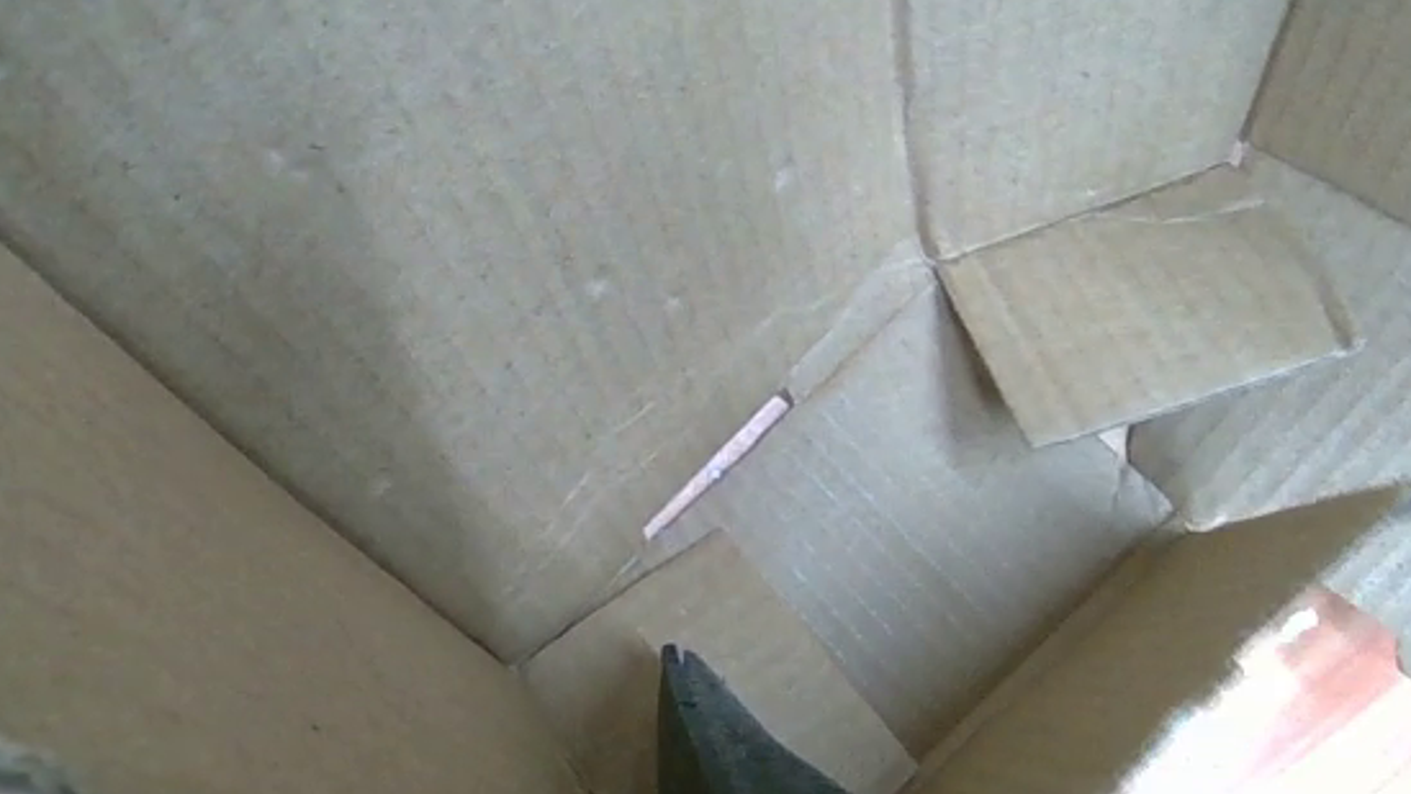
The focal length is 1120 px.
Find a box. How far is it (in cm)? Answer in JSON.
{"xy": [142, 307], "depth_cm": 10.3}
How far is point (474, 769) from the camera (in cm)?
11.2
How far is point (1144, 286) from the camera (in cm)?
15.9
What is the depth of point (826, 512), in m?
0.173
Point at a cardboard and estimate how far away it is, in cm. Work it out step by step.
Pixel: (1157, 301)
Edge pixels: (988, 361), (1301, 252)
Apparent size = sqrt((1301 - 988)^2 + (361 - 252)^2) = 331 px
Real size ≈ 4.7 cm
Distance from the camera = focal length * real size / apparent size = 1120 * 4.7 / 331 = 15.9 cm
